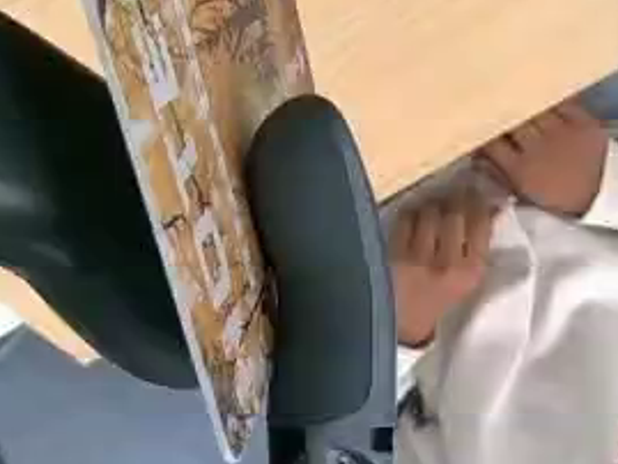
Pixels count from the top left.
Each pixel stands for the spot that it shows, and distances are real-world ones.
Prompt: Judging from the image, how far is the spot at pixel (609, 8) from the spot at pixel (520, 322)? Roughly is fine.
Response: Roughly 43 centimetres in a straight line.

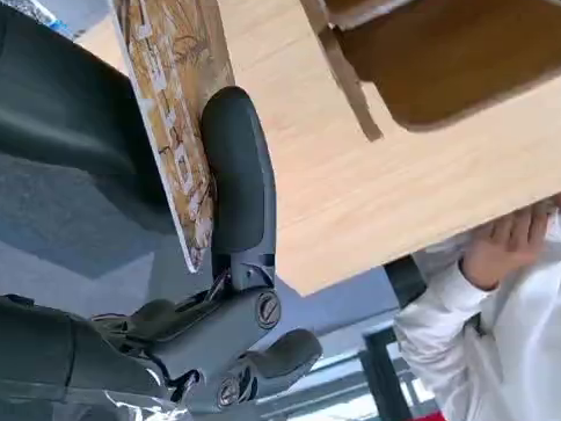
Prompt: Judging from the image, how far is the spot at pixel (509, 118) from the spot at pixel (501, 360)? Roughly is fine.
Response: Roughly 60 centimetres in a straight line.

